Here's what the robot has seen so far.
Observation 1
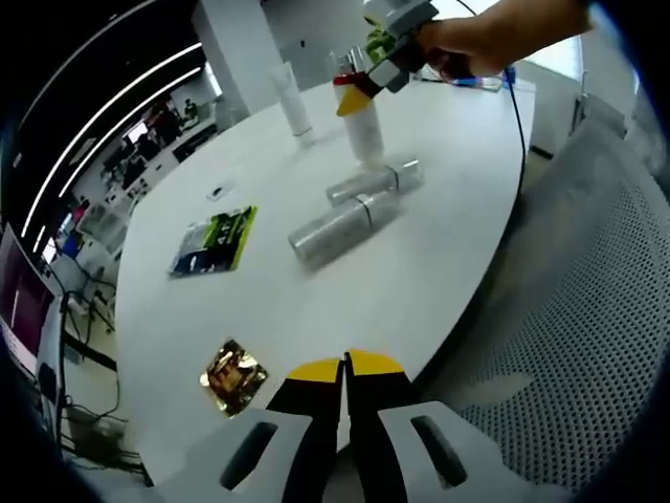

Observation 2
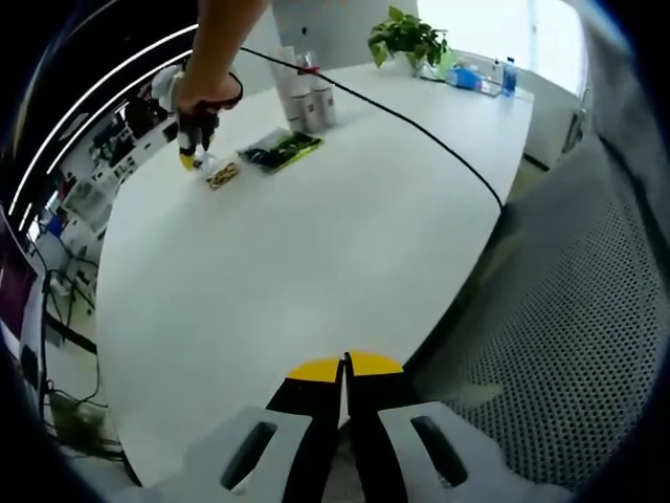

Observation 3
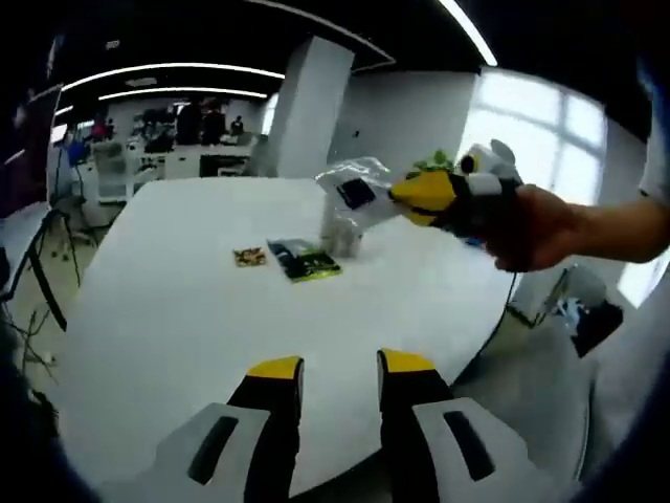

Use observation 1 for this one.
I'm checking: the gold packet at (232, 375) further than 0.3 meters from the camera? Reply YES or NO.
NO
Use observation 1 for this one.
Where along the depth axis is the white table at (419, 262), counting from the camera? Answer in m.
approximately 0.196 meters
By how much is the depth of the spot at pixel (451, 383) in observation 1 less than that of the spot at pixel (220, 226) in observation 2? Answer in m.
0.132 meters
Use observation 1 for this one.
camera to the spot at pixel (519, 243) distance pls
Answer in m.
approximately 0.177 meters
